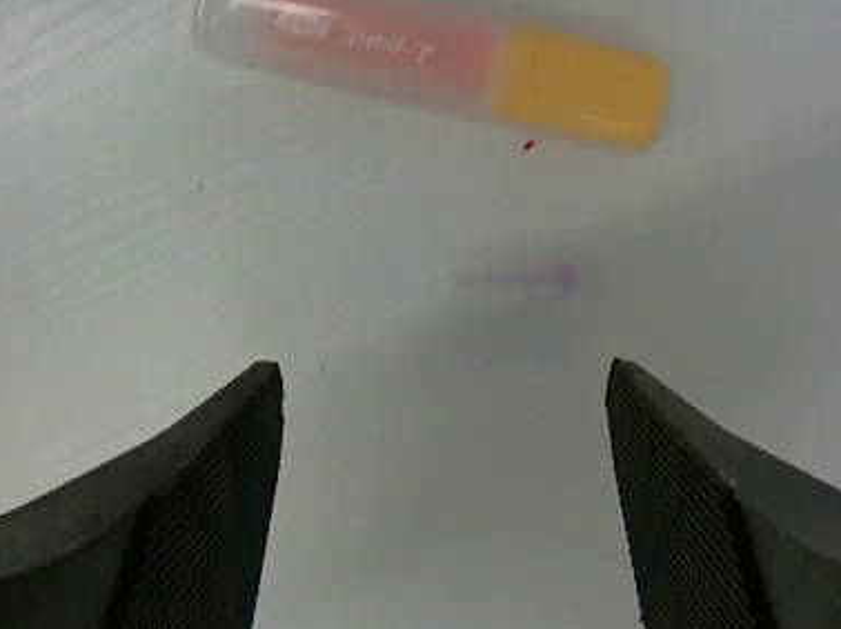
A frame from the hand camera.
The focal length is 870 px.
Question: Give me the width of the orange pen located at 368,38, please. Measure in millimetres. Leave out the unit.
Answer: 25

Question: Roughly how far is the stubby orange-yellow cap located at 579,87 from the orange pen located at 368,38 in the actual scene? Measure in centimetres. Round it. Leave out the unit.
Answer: 5

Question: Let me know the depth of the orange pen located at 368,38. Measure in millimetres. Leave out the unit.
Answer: 211

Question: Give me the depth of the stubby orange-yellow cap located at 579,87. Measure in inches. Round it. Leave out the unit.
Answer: 8

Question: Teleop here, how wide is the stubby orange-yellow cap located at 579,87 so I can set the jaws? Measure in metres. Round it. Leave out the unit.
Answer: 0.02

